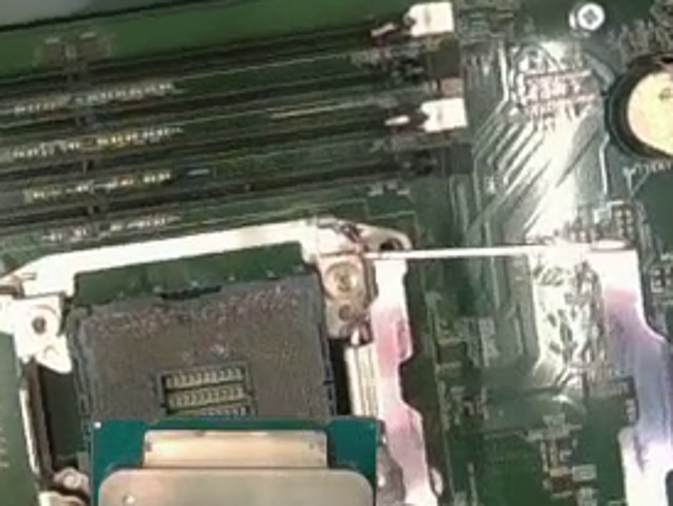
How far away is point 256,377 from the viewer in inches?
8.94

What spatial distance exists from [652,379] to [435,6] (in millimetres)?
102

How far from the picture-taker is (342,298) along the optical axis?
22.5 centimetres

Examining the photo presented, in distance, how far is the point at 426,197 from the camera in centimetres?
23.2

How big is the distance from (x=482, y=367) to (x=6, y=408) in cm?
11.3

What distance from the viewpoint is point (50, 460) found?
222 millimetres

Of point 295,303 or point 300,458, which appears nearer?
point 300,458

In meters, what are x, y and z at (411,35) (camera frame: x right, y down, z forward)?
(0.016, -0.048, 0.215)

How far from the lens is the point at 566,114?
235 mm

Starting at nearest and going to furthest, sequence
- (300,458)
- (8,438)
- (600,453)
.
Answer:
(300,458)
(8,438)
(600,453)

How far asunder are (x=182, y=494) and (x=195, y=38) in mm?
114

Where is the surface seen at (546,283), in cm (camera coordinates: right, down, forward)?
(4.8, 0.7, 23.9)

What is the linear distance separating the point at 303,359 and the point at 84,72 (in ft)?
0.27

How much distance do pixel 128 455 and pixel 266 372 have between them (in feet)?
0.27

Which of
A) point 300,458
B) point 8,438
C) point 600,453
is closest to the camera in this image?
point 300,458

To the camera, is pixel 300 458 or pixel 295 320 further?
pixel 295 320

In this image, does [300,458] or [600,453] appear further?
[600,453]

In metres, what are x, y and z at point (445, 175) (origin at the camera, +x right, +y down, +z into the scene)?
(0.023, -0.017, 0.219)

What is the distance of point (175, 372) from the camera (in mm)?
224

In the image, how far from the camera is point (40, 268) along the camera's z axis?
8.64 inches

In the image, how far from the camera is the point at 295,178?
22.5 centimetres

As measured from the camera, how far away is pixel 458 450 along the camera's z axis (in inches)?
9.42

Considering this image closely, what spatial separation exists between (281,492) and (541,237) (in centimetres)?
11.3
